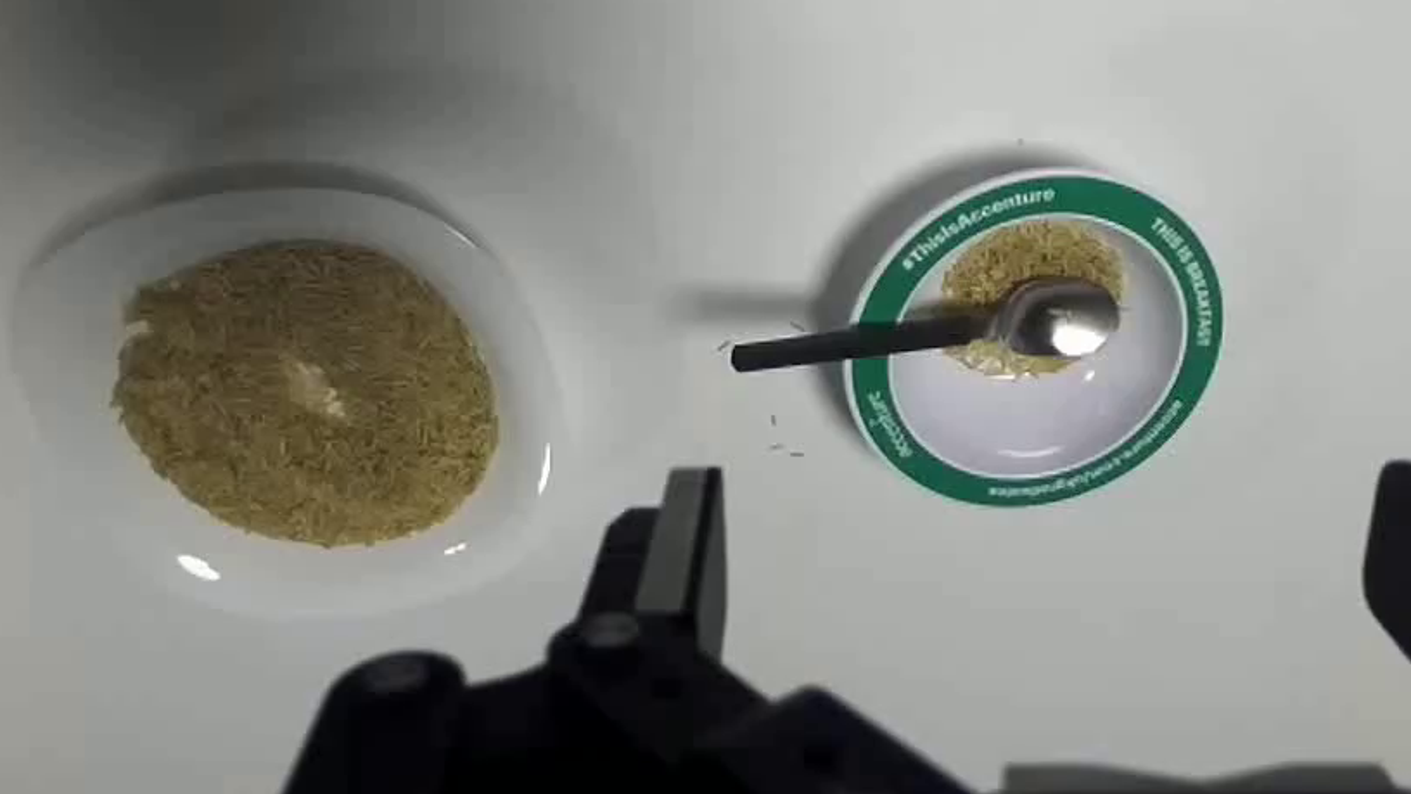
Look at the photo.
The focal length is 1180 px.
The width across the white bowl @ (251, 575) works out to 21 cm.
